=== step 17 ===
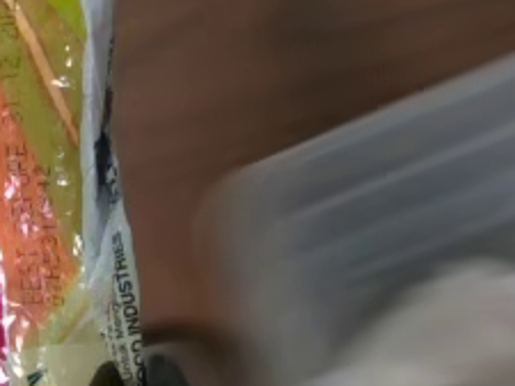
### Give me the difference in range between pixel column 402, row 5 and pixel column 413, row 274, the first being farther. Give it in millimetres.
about 60 mm

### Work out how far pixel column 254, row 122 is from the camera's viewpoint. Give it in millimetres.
about 345 mm

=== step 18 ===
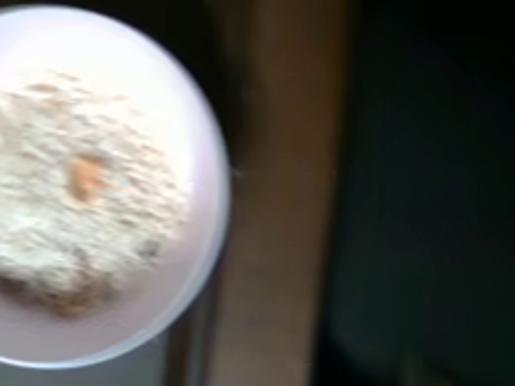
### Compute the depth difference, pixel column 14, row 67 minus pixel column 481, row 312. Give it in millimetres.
about -41 mm

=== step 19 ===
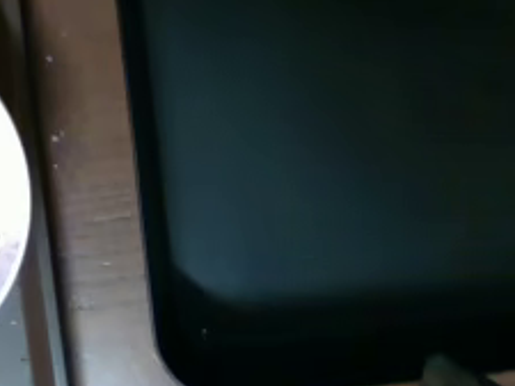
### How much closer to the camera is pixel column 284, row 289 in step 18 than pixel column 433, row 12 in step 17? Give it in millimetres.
60 mm

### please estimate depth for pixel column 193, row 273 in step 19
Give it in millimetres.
about 287 mm

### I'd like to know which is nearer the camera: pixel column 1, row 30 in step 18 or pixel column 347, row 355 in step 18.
pixel column 1, row 30 in step 18

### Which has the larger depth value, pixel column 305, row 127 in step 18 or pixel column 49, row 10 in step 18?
pixel column 305, row 127 in step 18

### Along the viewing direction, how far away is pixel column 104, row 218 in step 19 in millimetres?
about 281 mm

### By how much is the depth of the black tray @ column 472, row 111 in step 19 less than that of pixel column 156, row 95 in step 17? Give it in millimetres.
60 mm

